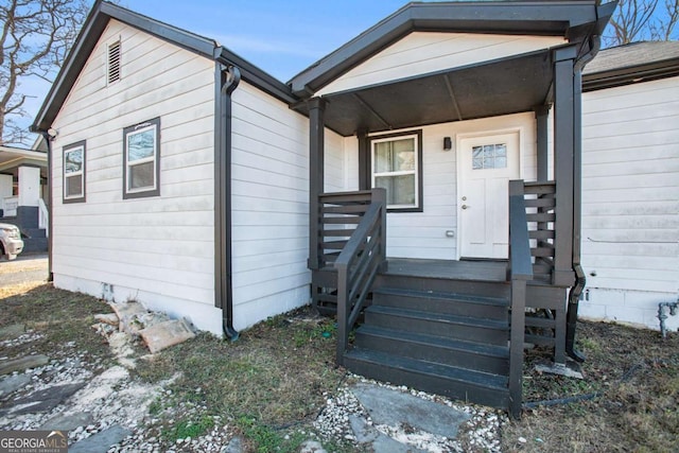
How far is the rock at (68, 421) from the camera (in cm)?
217.4
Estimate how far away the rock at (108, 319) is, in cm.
397.9
